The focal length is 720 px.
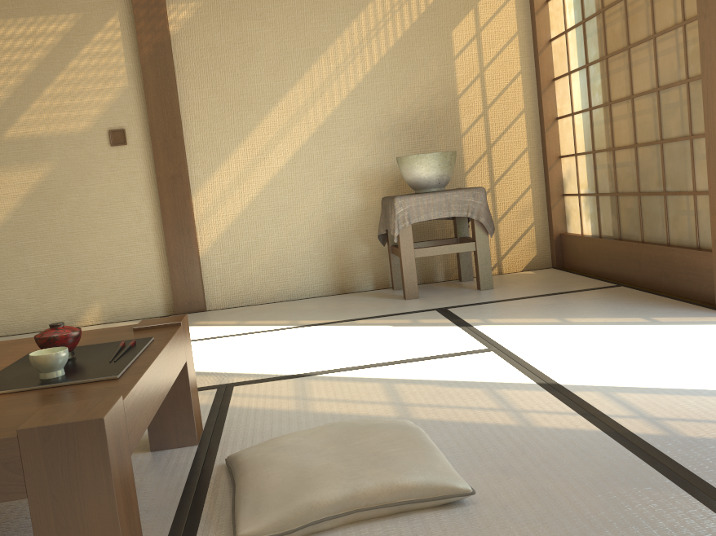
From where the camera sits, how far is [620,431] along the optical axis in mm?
1764

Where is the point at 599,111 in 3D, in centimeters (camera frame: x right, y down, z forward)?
(137, -89, 409)

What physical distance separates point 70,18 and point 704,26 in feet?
11.6

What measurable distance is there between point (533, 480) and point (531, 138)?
358 cm

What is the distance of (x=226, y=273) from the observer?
4.65 metres

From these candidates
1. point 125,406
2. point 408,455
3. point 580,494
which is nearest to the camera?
point 125,406

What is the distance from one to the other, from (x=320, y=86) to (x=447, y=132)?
0.87m

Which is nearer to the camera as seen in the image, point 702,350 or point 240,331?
point 702,350

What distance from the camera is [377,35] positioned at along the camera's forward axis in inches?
181

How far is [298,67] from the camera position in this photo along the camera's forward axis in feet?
15.0

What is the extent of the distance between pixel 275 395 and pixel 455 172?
2706mm

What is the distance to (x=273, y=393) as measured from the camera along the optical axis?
2.47 metres

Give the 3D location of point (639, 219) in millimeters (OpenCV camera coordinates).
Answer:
(1476, -255, 3784)

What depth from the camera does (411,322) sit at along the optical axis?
3.43 meters

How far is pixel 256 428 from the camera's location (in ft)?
6.91

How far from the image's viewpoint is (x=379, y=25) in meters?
4.60

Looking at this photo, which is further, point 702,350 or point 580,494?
point 702,350

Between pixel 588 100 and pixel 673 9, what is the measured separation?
38.8 inches

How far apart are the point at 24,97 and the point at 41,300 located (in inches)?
49.7

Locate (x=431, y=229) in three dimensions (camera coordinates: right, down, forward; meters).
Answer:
(0.49, -0.26, 4.77)

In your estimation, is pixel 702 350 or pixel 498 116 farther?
pixel 498 116

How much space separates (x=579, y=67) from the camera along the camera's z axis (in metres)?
4.28

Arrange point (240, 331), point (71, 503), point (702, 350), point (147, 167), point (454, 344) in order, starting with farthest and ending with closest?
point (147, 167) → point (240, 331) → point (454, 344) → point (702, 350) → point (71, 503)
